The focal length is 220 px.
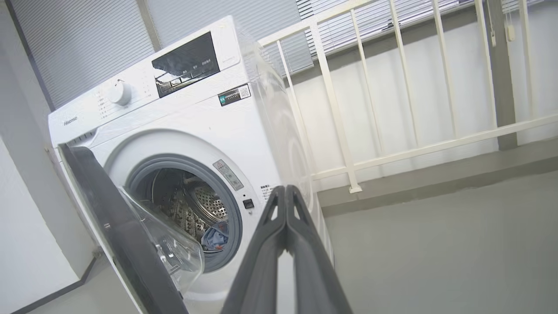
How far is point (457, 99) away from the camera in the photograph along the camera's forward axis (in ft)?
3.39

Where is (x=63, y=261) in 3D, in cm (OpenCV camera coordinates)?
(-129.5, 63.7, 122.4)

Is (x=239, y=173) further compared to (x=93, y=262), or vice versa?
(x=93, y=262)

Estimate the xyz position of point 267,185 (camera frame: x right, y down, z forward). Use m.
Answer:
(-0.023, 0.059, 0.437)

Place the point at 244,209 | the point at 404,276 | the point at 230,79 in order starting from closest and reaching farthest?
1. the point at 230,79
2. the point at 244,209
3. the point at 404,276

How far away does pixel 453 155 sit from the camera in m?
1.13

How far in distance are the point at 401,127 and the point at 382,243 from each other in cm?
60.2

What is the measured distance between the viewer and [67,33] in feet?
4.20

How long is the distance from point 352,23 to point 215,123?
996mm

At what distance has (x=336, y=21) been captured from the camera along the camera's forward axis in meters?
1.06

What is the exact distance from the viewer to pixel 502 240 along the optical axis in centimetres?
66.6

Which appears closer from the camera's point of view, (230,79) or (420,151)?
(230,79)

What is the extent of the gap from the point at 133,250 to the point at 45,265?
1591mm

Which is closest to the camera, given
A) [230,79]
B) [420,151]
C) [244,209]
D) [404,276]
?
[230,79]

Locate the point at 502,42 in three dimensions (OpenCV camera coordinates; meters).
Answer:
(1.041, -0.529, 0.929)

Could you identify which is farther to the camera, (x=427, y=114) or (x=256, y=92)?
(x=427, y=114)

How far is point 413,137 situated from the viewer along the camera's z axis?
110.8 cm

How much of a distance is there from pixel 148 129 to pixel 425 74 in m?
1.21

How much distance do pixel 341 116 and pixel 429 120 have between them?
444mm

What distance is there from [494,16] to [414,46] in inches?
14.06

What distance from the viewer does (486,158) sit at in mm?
1083

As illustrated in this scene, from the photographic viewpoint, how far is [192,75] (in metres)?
0.41

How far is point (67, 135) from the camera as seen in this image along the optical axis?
0.45 m
